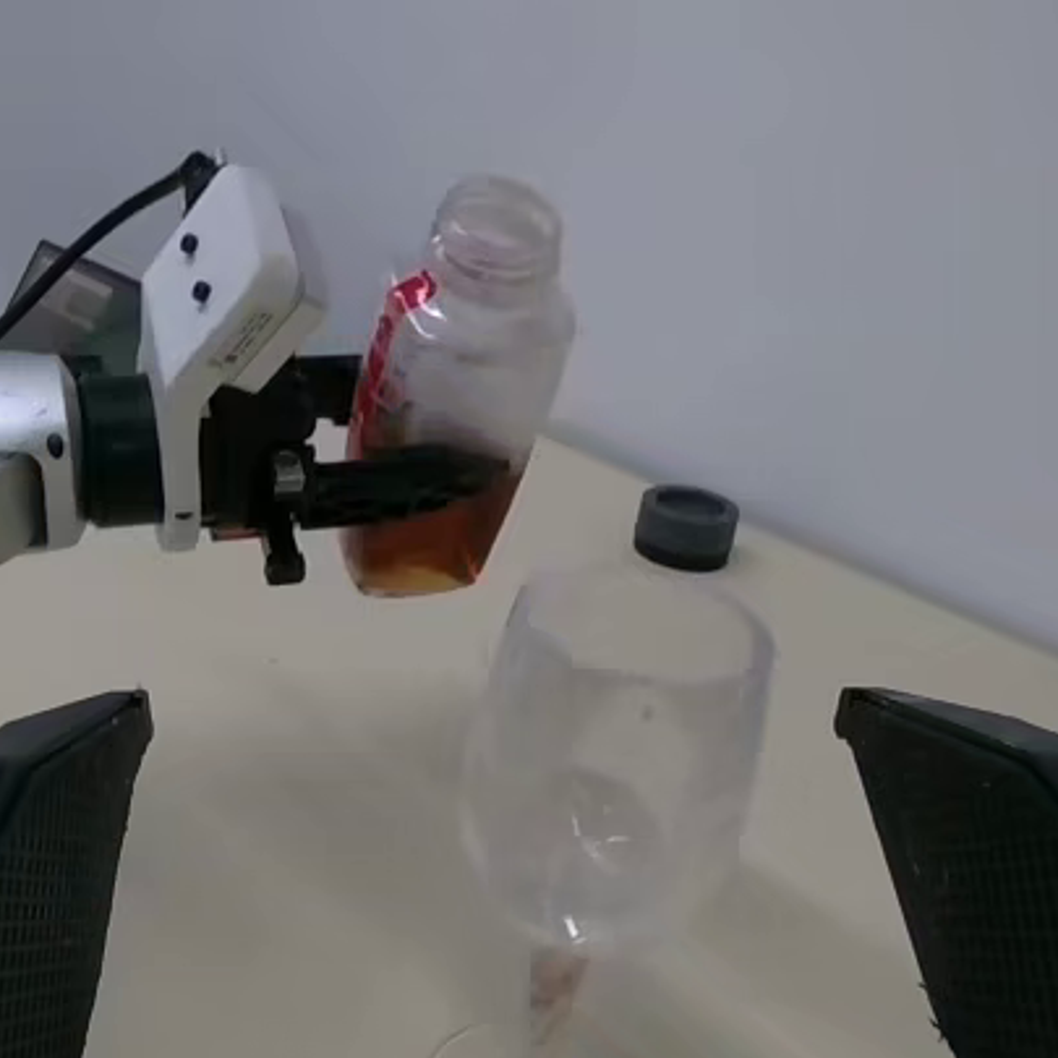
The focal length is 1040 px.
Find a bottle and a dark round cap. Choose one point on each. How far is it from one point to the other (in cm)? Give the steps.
Bottle: pixel (461, 367), depth ≈ 30.6 cm
Dark round cap: pixel (690, 529), depth ≈ 62.1 cm
Difference in the image plane ≈ 15.9 cm
Depth difference = 62.1 − 30.6 = 31.5 cm
Straight-line distance = √(difference in the image plane² + depth difference²) = √(15.9² + 31.5²) = 35.3 cm
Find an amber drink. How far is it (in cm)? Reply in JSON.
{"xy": [421, 544], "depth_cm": 35.8}
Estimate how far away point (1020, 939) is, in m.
0.076
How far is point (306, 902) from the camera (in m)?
0.373
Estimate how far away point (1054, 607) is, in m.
0.574
